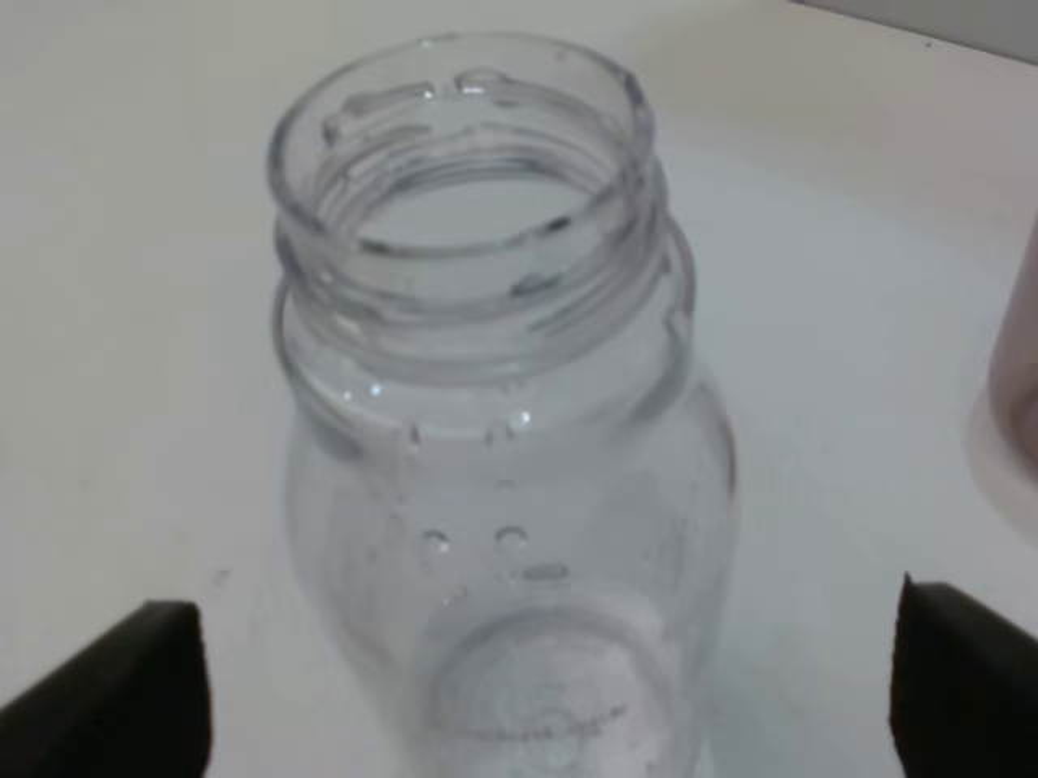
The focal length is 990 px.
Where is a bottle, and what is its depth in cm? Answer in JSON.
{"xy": [501, 438], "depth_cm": 28.3}
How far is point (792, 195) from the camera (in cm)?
35.1
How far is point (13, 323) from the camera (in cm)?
32.4
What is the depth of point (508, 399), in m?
0.294
